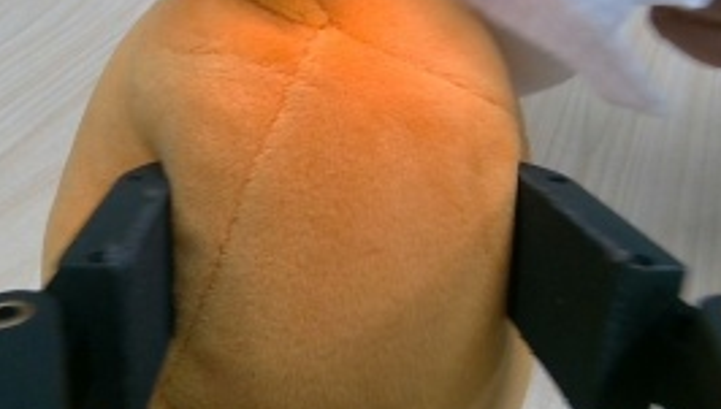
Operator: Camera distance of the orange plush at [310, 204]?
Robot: 3.3 in
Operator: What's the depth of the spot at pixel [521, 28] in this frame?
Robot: 3.6 in
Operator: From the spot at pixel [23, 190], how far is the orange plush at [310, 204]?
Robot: 7.5 in
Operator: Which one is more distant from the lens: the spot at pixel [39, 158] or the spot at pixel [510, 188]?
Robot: the spot at pixel [39, 158]
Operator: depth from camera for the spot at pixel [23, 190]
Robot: 8.8 in
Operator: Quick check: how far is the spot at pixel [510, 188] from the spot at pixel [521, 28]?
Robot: 1.0 in
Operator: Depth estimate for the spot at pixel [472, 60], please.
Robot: 3.5 in
